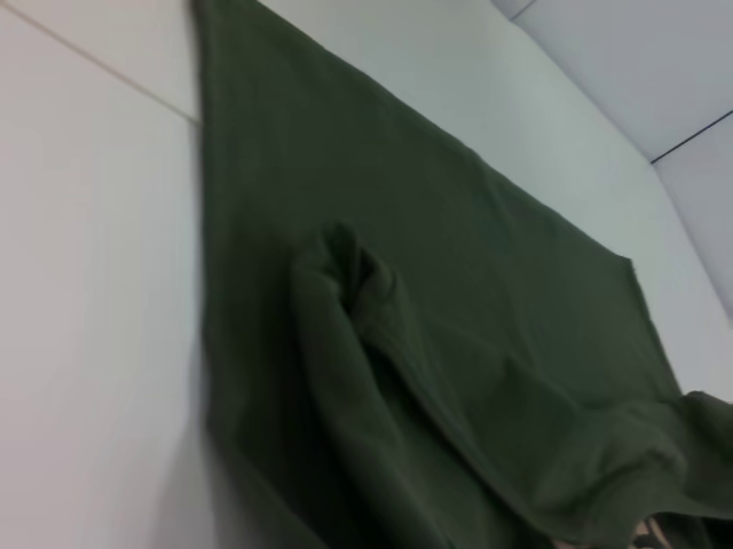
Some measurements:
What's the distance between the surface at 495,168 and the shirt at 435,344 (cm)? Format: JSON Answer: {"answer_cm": 25.8}
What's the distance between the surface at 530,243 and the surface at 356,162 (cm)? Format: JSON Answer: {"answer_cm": 19.8}
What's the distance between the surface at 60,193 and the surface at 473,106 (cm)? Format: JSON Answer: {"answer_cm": 44.7}
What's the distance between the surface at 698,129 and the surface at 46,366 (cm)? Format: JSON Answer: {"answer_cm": 112.9}
